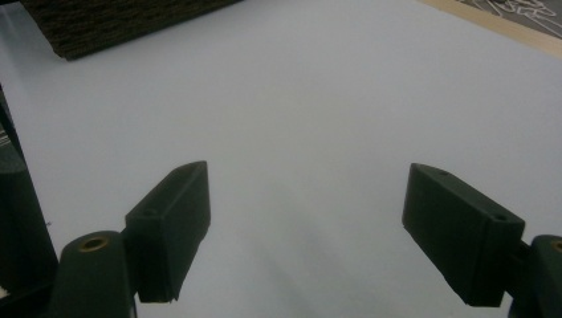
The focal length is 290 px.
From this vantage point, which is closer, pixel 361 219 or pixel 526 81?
pixel 361 219

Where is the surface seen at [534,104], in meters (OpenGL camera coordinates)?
(0.246, 0.053, -0.277)

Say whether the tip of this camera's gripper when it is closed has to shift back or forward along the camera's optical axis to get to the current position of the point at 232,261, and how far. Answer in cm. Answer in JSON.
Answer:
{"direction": "forward", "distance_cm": 7.6}

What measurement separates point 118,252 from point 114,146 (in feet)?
0.715

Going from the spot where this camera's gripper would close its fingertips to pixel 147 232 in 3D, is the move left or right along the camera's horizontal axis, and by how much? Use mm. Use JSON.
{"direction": "left", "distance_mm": 40}

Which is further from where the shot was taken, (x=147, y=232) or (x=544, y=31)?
(x=544, y=31)

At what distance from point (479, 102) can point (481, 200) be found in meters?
0.259

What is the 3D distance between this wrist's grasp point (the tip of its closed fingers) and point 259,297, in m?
0.102

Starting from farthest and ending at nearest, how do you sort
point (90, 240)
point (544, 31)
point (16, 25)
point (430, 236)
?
point (544, 31) > point (16, 25) > point (430, 236) > point (90, 240)

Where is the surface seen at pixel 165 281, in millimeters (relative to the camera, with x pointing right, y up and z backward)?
(-28, -30, -70)

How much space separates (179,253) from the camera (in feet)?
0.247

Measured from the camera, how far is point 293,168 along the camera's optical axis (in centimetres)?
23.3

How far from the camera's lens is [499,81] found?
29.9cm

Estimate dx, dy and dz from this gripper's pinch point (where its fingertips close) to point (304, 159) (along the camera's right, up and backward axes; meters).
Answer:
(0.011, 0.006, -0.127)

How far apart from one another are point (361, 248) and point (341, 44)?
0.251 meters

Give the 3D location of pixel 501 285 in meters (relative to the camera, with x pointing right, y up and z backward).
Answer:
(0.054, -0.031, -0.070)

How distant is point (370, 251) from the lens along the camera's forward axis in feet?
0.629

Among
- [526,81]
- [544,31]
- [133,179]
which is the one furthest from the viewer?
[544,31]

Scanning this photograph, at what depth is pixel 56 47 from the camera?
0.312 m

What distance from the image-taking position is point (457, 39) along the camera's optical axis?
13.75 inches

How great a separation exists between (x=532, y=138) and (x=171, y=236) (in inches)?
12.13

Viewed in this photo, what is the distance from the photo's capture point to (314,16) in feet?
1.270

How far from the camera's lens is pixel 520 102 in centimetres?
27.9

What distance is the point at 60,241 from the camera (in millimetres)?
196

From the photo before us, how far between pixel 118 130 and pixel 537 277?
11.35 inches

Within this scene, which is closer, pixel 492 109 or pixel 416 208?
pixel 416 208

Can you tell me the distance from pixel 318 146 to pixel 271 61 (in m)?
0.132
